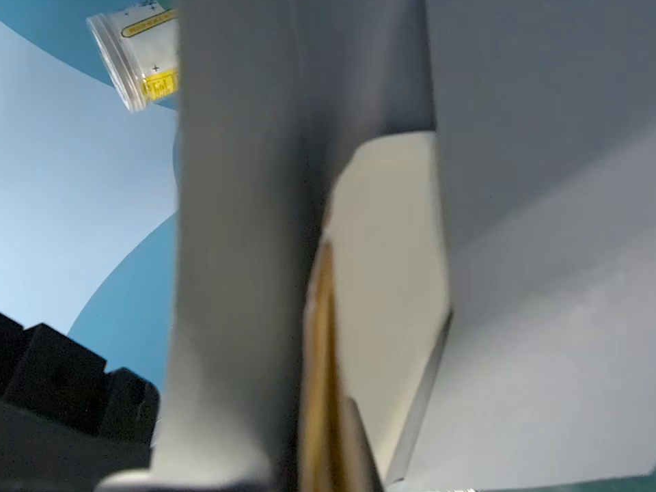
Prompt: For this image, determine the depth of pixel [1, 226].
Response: 54.0 cm

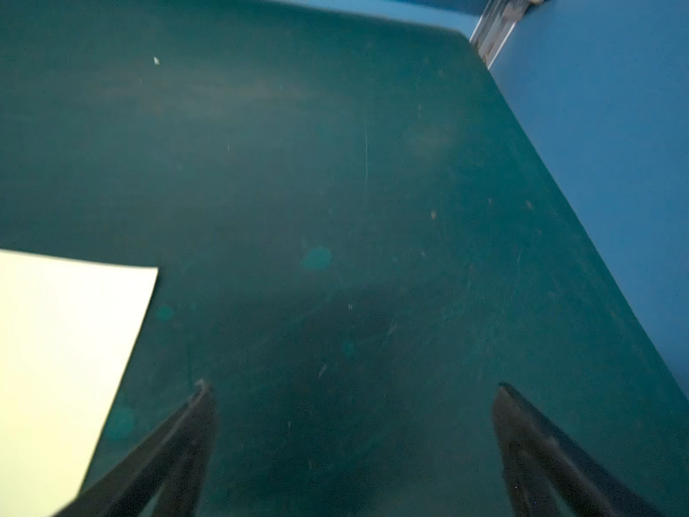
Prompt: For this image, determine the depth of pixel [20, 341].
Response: 13.9 cm

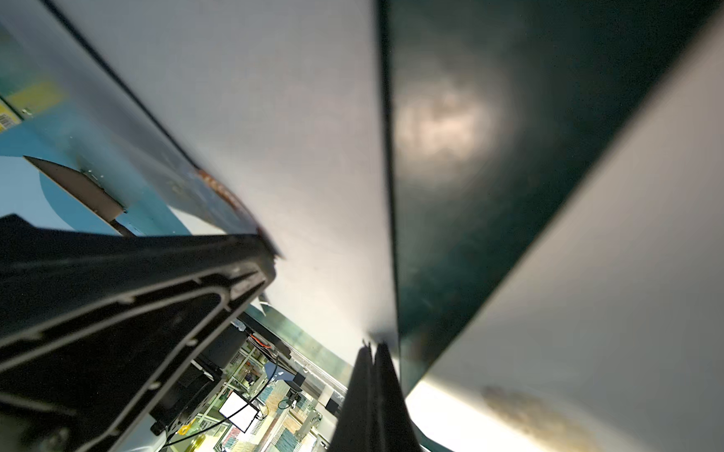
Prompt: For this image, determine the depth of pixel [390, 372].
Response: 8.2 cm

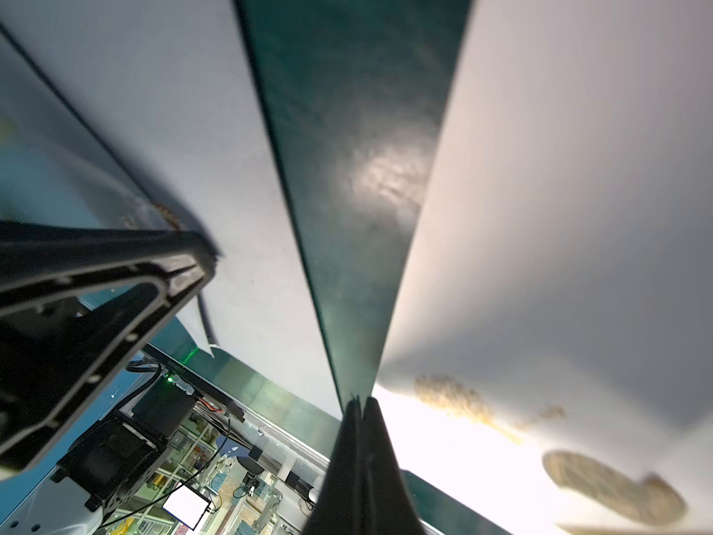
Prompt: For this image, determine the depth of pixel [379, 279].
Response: 6.3 cm

